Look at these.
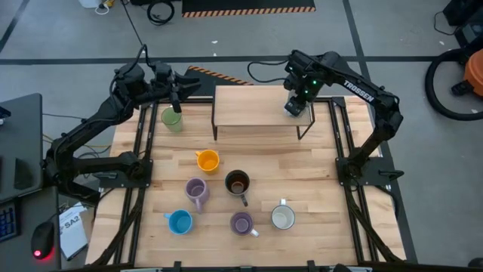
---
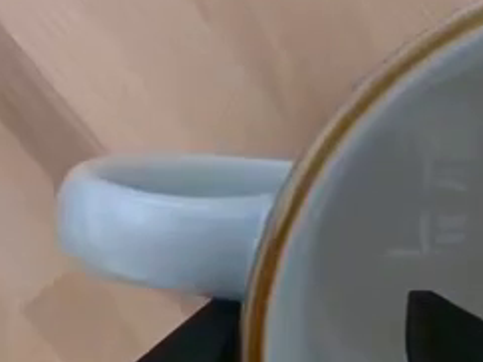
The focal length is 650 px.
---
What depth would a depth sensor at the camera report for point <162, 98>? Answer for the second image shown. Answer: About 193 mm
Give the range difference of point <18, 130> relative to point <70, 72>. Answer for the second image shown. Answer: About 156 mm
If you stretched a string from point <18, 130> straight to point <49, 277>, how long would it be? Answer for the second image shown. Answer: About 82 mm
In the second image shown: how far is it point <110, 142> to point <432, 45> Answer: About 130 mm
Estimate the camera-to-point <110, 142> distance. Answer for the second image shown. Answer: About 196 mm
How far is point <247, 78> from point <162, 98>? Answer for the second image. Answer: About 26 mm
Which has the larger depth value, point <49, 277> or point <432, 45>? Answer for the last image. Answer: Point <49, 277>
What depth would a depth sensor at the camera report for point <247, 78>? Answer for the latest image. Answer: About 189 mm
